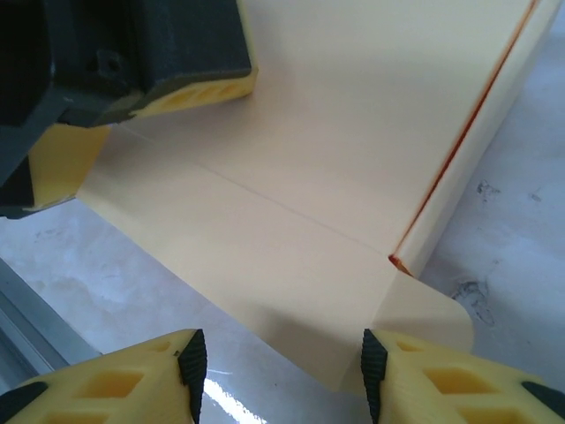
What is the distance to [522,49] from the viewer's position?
0.330 feet

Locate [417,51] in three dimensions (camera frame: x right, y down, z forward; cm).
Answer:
(4.3, -5.2, 11.0)

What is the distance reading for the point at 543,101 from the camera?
0.138 m

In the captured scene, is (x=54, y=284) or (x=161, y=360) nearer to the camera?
(x=161, y=360)

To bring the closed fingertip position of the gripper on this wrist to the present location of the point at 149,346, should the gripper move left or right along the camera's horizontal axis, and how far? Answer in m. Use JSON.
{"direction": "left", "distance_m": 0.031}

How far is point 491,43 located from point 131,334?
0.187 m

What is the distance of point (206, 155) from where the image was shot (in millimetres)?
131

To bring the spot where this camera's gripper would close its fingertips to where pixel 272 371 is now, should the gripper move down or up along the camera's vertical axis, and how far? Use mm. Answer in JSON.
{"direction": "down", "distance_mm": 27}

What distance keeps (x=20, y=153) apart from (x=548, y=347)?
0.540ft

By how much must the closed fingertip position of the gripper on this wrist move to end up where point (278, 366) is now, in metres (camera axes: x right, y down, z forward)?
(-0.002, 0.025, 0.045)

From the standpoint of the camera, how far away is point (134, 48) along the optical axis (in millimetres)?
80

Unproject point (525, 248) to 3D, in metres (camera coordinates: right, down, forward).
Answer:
(0.086, 0.012, 0.122)

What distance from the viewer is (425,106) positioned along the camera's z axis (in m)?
0.105

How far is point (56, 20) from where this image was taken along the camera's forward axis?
0.214ft

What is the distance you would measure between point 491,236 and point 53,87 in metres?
0.139

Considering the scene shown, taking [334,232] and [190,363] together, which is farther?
[334,232]

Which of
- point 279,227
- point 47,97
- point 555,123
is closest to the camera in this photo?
point 47,97

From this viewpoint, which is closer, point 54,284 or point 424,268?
point 424,268

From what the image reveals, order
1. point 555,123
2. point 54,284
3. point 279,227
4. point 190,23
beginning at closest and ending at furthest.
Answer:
1. point 190,23
2. point 279,227
3. point 555,123
4. point 54,284

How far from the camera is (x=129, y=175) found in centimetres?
14.6

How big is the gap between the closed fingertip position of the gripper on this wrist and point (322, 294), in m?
0.019

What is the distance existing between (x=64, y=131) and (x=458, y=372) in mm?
174

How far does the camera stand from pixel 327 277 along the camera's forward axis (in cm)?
10.3

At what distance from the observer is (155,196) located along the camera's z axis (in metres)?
0.136

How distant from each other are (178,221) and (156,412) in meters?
0.076

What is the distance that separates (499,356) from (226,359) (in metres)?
0.102

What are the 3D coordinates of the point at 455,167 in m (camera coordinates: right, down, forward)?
(0.050, -0.014, 0.100)
